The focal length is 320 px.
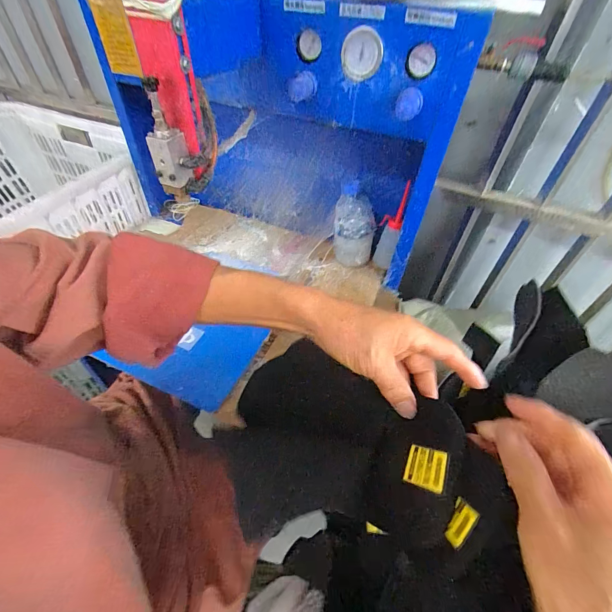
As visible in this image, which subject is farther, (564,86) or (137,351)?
(564,86)

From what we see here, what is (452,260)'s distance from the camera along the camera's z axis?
716 millimetres

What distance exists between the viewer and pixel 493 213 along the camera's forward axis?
2.108 ft

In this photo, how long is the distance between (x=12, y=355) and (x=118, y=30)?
2.063 ft

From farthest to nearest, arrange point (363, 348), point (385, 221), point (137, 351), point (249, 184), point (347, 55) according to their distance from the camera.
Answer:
point (249, 184), point (385, 221), point (347, 55), point (137, 351), point (363, 348)

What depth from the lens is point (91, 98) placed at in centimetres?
86.5

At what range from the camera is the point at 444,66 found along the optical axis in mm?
407

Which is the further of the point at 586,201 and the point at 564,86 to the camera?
the point at 586,201

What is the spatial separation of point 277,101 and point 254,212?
0.306 m

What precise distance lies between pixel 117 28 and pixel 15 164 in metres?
0.685

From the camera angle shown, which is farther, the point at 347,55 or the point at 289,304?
the point at 347,55

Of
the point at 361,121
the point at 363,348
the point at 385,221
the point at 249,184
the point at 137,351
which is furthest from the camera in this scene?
the point at 249,184

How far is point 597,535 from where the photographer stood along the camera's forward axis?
17.8 centimetres

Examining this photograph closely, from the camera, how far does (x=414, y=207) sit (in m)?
0.562

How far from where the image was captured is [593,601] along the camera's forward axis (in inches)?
6.51

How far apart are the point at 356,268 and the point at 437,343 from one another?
467mm

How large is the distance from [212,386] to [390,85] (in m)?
0.527

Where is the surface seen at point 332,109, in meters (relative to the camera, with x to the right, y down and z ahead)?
(0.045, -0.331, 0.530)

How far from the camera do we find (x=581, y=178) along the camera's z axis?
1.785 ft

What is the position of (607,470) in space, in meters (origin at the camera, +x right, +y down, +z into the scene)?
(0.182, 0.099, 0.197)

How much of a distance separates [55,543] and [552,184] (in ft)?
2.510

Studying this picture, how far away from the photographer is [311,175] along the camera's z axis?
692 millimetres

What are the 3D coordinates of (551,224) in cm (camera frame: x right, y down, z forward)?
(45.7, -15.2, 59.2)
